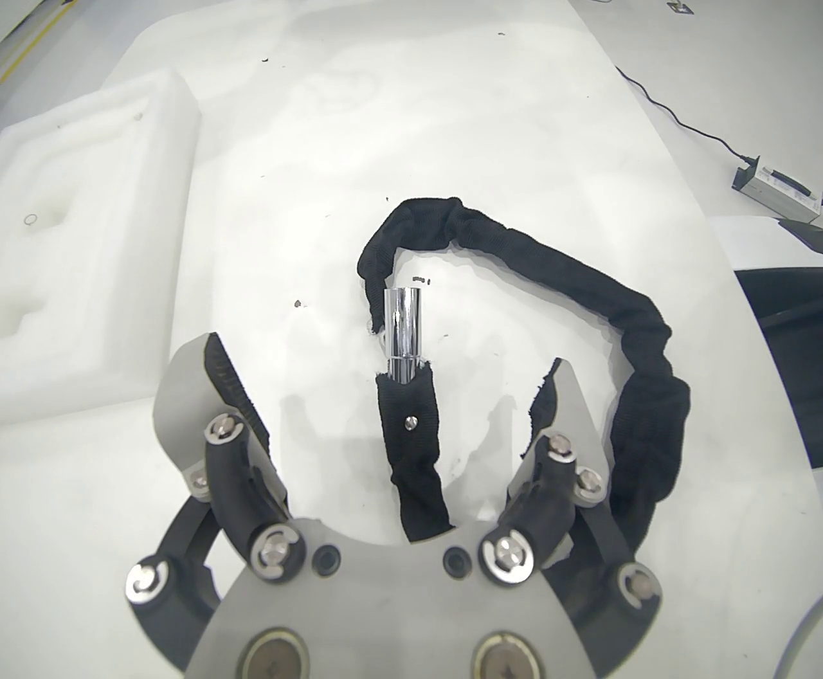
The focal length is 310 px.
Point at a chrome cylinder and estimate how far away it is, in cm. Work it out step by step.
Position in the image: (401, 303)
Endpoints: (402, 288), (403, 383)
Span in pixels = √((403 - 402)² + (383 - 288)²) = 95 px
Physical span ≈ 4.7 cm
Distance from the camera = focal length · physical span / span in pixels = 310 · 4.7 / 95 = 15.3 cm
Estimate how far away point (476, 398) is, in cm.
17.0
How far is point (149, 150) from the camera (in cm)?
22.6
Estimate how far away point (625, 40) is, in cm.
131.0
